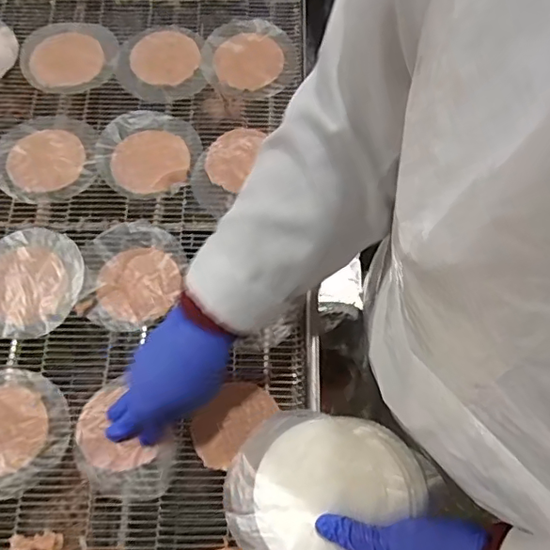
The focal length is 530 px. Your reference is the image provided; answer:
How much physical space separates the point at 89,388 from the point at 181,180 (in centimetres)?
25.1

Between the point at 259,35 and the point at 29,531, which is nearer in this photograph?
the point at 29,531

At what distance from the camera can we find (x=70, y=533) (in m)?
0.499

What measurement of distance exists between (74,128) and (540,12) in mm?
609

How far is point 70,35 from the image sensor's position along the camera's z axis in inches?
28.12

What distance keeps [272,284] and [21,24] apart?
21.89 inches

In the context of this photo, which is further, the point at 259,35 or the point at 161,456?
the point at 259,35

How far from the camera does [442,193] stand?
0.202 meters

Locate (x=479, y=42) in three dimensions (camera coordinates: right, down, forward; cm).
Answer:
(7.0, -8.0, 18.0)

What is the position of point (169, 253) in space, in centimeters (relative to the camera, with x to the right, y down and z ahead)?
(-11.4, -2.3, 59.2)

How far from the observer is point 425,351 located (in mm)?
268

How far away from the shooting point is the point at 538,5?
6.02 inches

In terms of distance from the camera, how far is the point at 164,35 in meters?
0.707

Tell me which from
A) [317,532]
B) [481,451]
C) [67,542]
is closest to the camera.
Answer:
[481,451]

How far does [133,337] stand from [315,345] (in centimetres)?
18.9

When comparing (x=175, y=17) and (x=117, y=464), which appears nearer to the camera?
(x=117, y=464)

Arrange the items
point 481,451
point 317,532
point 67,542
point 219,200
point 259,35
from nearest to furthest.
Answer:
1. point 481,451
2. point 317,532
3. point 67,542
4. point 219,200
5. point 259,35

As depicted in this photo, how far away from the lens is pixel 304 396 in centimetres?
54.0

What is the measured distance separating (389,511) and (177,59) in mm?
576

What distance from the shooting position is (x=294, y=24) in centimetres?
70.5

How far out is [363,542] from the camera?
0.399 metres

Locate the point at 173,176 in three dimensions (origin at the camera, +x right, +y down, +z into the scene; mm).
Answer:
(-117, -114, 631)

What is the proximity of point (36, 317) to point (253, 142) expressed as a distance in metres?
0.309
